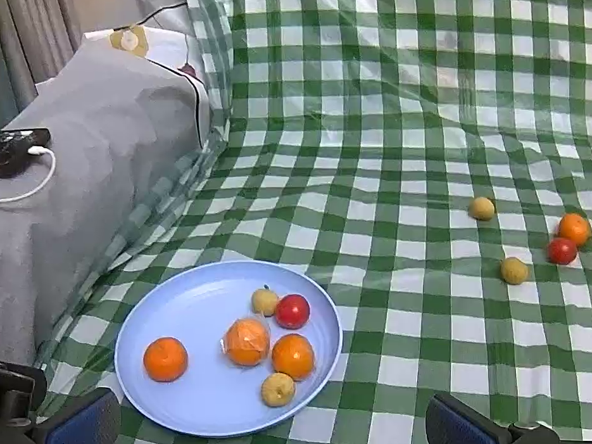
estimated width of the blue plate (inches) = 8
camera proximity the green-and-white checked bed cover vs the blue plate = blue plate
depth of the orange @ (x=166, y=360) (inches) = 15
